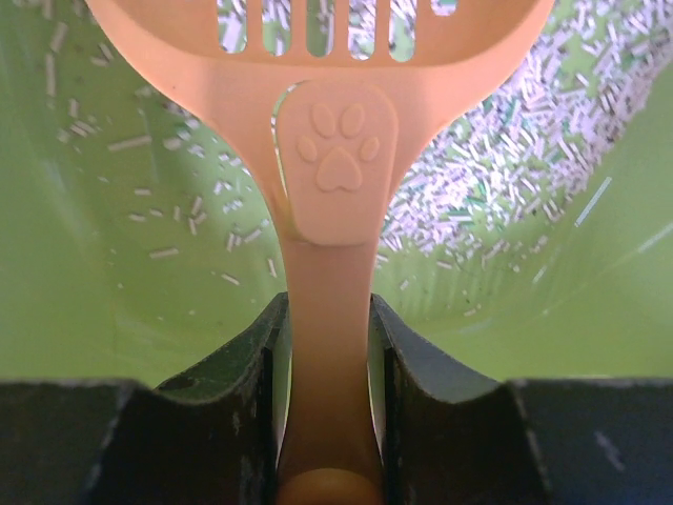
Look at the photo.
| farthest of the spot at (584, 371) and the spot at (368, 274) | the spot at (584, 371) |
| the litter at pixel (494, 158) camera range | 176 mm |
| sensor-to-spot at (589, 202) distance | 203 mm |
